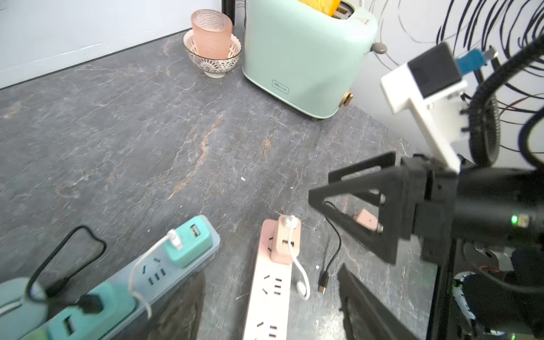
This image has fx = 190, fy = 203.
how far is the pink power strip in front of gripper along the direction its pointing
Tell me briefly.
7.9 cm in the pointing direction.

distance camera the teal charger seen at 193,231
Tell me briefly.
Depth: 18.9 cm.

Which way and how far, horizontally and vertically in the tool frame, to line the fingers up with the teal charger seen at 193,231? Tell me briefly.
Move 7.6 cm left and 4.8 cm down.

